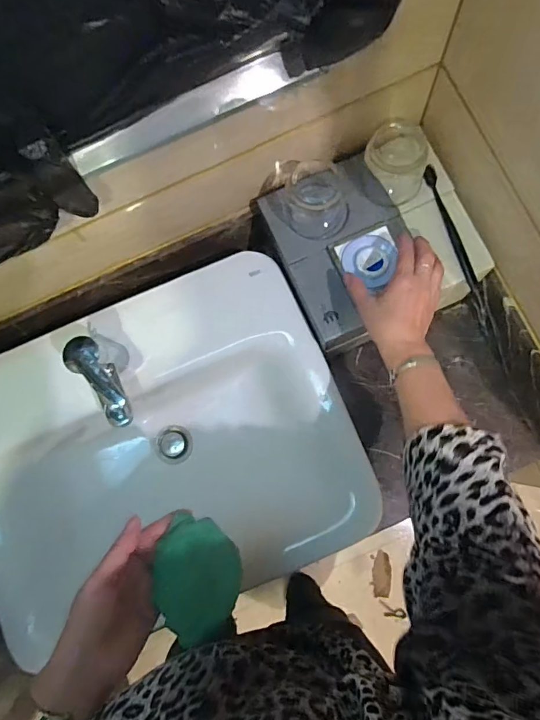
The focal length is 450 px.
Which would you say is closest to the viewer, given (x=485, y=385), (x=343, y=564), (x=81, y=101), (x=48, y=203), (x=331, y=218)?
(x=81, y=101)

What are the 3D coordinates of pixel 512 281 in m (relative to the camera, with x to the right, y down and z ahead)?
(0.330, -0.104, 0.614)

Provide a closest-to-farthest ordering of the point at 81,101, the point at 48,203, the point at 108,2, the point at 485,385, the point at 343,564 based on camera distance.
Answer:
the point at 108,2 < the point at 81,101 < the point at 48,203 < the point at 485,385 < the point at 343,564

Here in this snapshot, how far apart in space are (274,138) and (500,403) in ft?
1.648

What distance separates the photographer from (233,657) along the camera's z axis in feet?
1.070

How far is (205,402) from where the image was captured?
2.441ft

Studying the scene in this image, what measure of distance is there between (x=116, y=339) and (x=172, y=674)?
0.440 meters

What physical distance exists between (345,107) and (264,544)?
612 millimetres

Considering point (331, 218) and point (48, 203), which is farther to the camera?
point (331, 218)

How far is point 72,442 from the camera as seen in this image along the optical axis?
69.7 cm

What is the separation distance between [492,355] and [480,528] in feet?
1.359

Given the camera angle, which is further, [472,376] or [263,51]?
[472,376]

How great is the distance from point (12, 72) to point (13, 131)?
4.6cm

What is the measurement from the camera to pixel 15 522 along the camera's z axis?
64.7cm

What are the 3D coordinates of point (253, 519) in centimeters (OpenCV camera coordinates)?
(-2.4, 25.2, 69.1)

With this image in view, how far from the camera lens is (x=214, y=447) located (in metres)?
0.738

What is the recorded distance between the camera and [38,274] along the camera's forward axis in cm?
65.0

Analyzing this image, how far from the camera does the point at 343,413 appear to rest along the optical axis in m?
0.632

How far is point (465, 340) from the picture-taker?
0.706m

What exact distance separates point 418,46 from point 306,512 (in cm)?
60.6

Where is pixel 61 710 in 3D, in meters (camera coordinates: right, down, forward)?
(-0.154, 0.260, 0.322)

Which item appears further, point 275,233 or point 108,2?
point 275,233

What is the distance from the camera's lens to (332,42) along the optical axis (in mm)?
384
